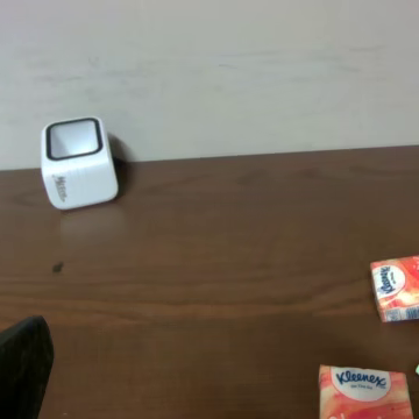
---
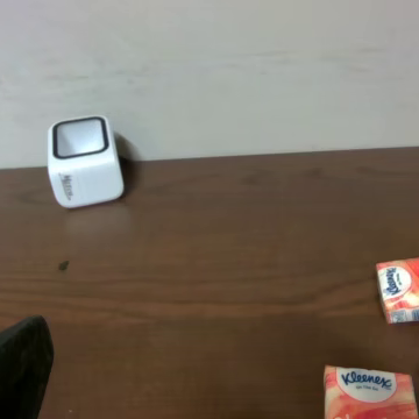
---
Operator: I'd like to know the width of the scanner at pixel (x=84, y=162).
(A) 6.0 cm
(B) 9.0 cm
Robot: (B)
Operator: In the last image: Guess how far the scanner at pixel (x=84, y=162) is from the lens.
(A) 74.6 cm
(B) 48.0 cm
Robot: (B)
